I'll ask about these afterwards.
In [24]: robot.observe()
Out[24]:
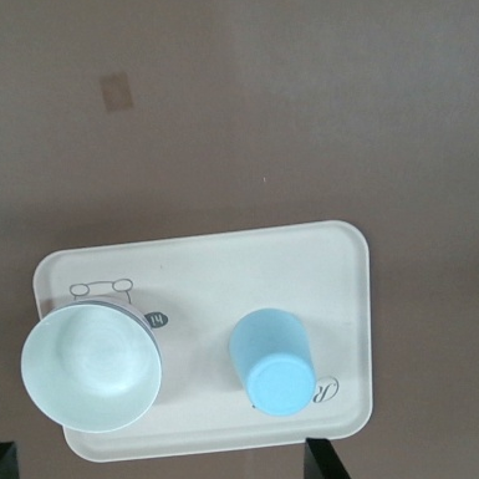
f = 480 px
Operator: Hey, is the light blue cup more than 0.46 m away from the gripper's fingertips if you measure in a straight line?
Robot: No
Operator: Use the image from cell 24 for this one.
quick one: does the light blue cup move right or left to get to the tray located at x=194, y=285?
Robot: Left
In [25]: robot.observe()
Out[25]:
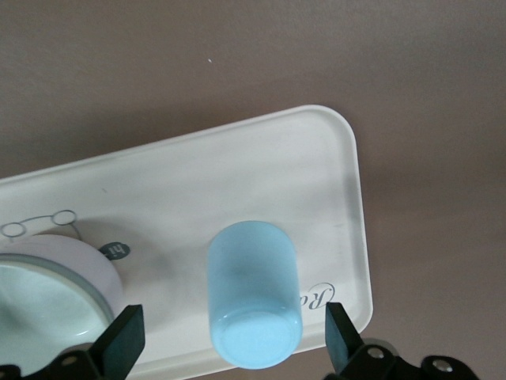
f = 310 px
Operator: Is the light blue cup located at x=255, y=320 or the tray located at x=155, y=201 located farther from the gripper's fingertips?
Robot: The tray
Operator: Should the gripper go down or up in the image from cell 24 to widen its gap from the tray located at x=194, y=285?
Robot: Down
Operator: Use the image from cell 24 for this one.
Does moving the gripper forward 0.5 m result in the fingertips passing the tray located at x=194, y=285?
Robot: Yes
